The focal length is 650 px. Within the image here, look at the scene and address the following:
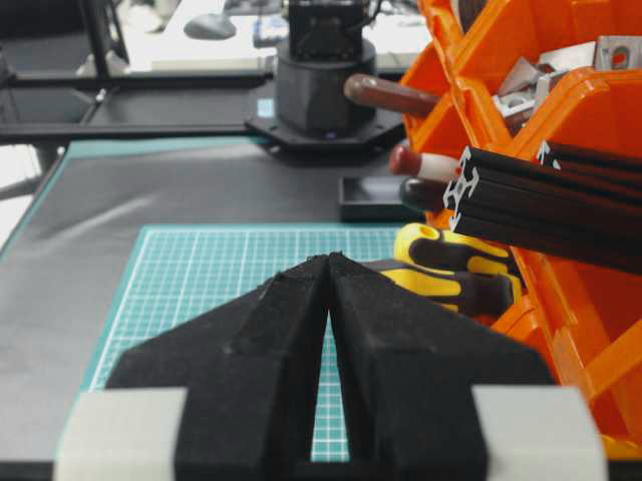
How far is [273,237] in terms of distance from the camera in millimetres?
610

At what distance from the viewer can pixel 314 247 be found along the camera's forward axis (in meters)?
0.596

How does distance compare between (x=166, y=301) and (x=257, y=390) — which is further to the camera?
(x=166, y=301)

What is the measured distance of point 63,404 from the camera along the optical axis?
1.543 ft

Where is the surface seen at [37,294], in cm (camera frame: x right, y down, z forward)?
(-24.3, 3.8, 56.5)

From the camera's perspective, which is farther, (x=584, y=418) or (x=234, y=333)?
(x=234, y=333)

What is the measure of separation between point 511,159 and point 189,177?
0.548m

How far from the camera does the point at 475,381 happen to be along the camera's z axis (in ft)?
0.268

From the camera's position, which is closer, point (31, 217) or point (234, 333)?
point (234, 333)

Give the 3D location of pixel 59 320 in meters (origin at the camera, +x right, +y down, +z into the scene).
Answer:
(-0.213, 0.058, 0.538)

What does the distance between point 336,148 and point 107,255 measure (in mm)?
265

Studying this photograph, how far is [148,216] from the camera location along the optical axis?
64.6 cm

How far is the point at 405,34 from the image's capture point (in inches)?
37.91

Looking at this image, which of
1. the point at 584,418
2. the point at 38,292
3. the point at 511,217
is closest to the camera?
the point at 584,418

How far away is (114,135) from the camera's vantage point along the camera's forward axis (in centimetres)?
77.4

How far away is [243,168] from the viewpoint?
70.7cm

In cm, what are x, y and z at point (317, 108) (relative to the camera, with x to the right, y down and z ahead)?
(0.0, -15.0, 69.2)

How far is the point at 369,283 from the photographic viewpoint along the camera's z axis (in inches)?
4.88

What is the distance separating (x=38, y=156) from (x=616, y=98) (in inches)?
27.30

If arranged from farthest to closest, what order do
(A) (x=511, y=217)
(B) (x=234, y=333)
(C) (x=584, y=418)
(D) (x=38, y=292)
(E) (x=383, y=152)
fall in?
(E) (x=383, y=152) → (D) (x=38, y=292) → (A) (x=511, y=217) → (B) (x=234, y=333) → (C) (x=584, y=418)

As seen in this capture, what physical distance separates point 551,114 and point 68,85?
0.824 metres

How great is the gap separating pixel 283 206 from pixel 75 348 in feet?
0.785

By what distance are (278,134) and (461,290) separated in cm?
45.4
